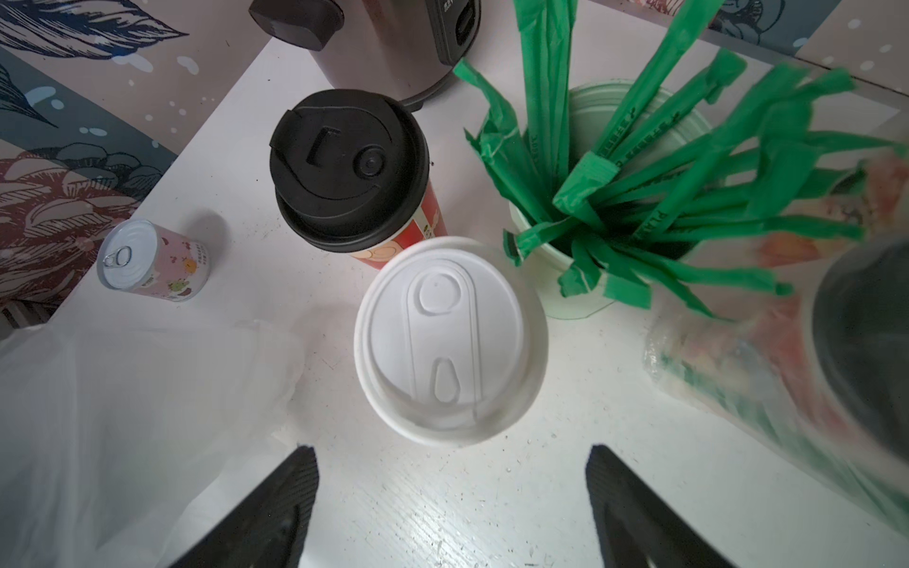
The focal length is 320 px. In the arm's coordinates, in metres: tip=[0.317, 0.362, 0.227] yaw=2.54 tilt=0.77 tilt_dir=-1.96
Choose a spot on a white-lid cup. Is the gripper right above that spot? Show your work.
White-lid cup: pixel (451, 338)
Where the gripper would land: (471, 441)
Error right in the image ≈ -0.007 m
Error up in the image ≈ 0.038 m
Image right, in the arm's axes = (cos(yaw), sin(yaw)) = (cos(2.54), sin(2.54)) = (-0.824, 0.566)
Image up, in the arm's axes = (-sin(yaw), cos(yaw)) = (-0.566, -0.824)
Move = error right × image right + error up × image up = -0.007 × (-0.824, 0.566) + 0.038 × (-0.566, -0.824) = (-0.016, -0.035) m
Target = tip + move = (0.317, 0.362) + (-0.016, -0.035) = (0.301, 0.327) m
Distance to move = √((-0.016)² + (-0.035)²) = 0.038 m
Lined up (within 0.02 m)? 0.038 ≥ 0.02, so no
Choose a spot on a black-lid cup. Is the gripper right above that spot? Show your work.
Black-lid cup: pixel (349, 167)
Where the gripper would land: (471, 441)
Error right in the image ≈ -0.059 m
Error up in the image ≈ 0.118 m
Image right, in the arm's axes = (cos(yaw), sin(yaw)) = (cos(2.54), sin(2.54)) = (-0.824, 0.566)
Image up, in the arm's axes = (-sin(yaw), cos(yaw)) = (-0.566, -0.824)
Move = error right × image right + error up × image up = -0.059 × (-0.824, 0.566) + 0.118 × (-0.566, -0.824) = (-0.018, -0.131) m
Target = tip + move = (0.317, 0.362) + (-0.018, -0.131) = (0.299, 0.231) m
Distance to move = √((-0.018)² + (-0.131)²) = 0.132 m
Lined up (within 0.02 m)? 0.132 ≥ 0.02, so no
